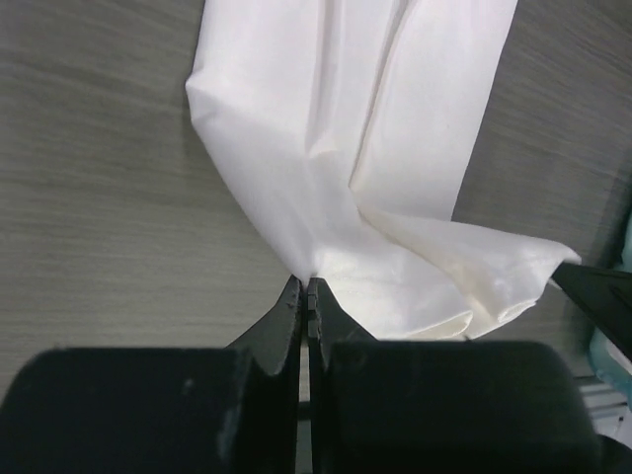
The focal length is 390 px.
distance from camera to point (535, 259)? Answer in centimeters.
approx. 24 cm
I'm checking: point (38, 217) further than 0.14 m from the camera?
yes
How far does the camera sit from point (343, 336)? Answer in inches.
approx. 4 in
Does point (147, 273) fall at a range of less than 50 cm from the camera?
yes
